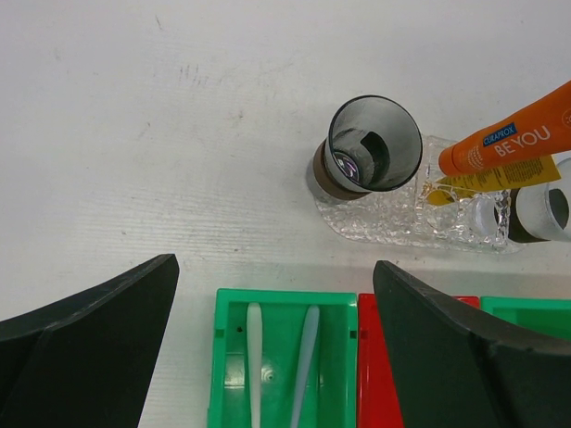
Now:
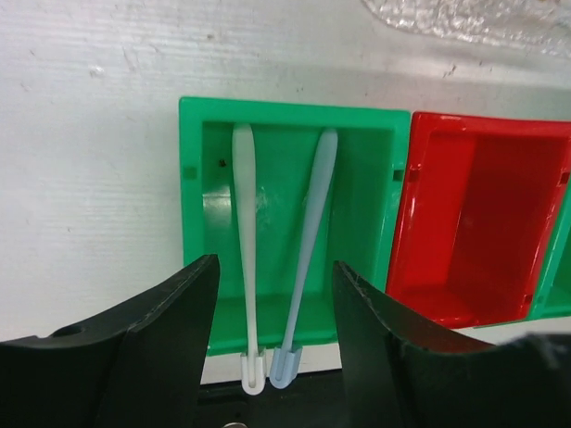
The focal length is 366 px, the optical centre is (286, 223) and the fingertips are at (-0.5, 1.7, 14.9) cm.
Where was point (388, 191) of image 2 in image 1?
[348, 345]
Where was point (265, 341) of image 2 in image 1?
out of view
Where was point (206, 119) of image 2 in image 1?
[231, 301]
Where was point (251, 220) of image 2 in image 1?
[258, 370]
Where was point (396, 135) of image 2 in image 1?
[348, 308]
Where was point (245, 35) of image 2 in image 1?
[257, 248]
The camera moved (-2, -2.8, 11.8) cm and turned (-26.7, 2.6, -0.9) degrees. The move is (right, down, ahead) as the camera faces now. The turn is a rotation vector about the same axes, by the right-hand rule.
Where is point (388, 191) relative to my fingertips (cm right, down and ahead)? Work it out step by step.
Same point in image 1: (348, 345)
Lens distortion: small
With the camera's turn undone = (348, 345) rotated by (26.7, -2.6, 0.9) degrees = (328, 170)
Shift in x = 328 − 388 = -60 px
Pixels from centre = 328 − 286 = 42 px
Depth = (focal length × move right − pixels from centre × move ahead) ÷ shift = (366 × (-2) − 42 × 11.8) ÷ (-60) = (-732 − 495.6) ÷ (-60) = -1227.6 ÷ (-60) = 20.5 cm
Right of the camera = (x − centre x) × depth ÷ focal length = (388 − 286) × 20.5 ÷ 366 = 5.7 cm
Down from the camera = (y − centre y) × depth ÷ focal length = (191 − 223) × 20.5 ÷ 366 = -1.8 cm
Offset = (right, down, depth) − fingertips = (5.7, -1.8, 20.5) − (-0.5, 1.7, 14.9) = (6.2, -3.5, 5.6) cm
Would closing now pinch that exact spot? no
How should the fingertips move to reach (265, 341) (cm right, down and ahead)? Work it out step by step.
Same point in image 1: out of view, so can't triangulate
Depth by eye ≈ 25.8 cm
Right of the camera = (x − centre x) × depth ÷ focal length = (265 − 286) × 25.8 ÷ 366 = -1.5 cm
Down from the camera = (y − centre y) × depth ÷ focal length = (341 − 223) × 25.8 ÷ 366 = 8.3 cm
Offset = (right, down, depth) − fingertips = (-1.5, 8.3, 25.8) − (-0.5, 1.7, 14.9) = (-1.0, 6.6, 10.9) cm
Would closing now pinch that exact spot? no
